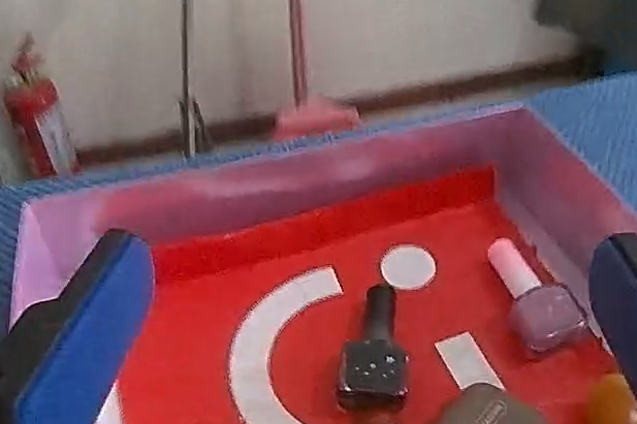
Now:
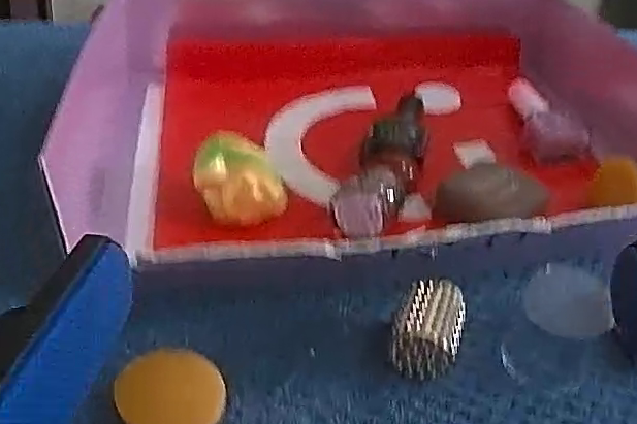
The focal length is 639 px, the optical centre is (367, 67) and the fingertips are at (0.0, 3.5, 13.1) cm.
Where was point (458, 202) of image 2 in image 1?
out of view
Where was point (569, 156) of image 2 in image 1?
[564, 343]
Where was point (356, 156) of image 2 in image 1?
[333, 391]
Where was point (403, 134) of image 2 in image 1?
[380, 371]
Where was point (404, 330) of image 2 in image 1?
out of view
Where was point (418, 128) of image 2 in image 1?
[395, 345]
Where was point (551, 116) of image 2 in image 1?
[541, 292]
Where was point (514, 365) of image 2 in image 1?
out of view
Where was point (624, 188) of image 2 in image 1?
[623, 418]
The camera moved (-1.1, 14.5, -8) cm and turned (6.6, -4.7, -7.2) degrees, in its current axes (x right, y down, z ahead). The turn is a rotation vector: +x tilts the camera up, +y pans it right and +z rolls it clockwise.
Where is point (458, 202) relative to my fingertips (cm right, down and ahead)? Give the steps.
Same point in image 1: out of view, so can't triangulate
Depth ≈ 30.3 cm
Right of the camera ≈ 4.5 cm
Down from the camera ≈ 6.6 cm
From the fingertips = (right, down, depth) - fingertips = (4.5, 6.6, 30.3) - (0.0, 3.5, 13.1) = (4.5, 3.1, 17.2) cm
Between the fingers? no
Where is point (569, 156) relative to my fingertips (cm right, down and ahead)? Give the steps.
Same point in image 1: (564, 343)
Lens distortion: too large to triangulate
Depth ≈ 36.4 cm
Right of the camera ≈ 12.0 cm
Down from the camera ≈ 5.3 cm
From the fingertips = (right, down, depth) - fingertips = (12.0, 5.3, 36.4) - (0.0, 3.5, 13.1) = (12.0, 1.8, 23.3) cm
Between the fingers? no
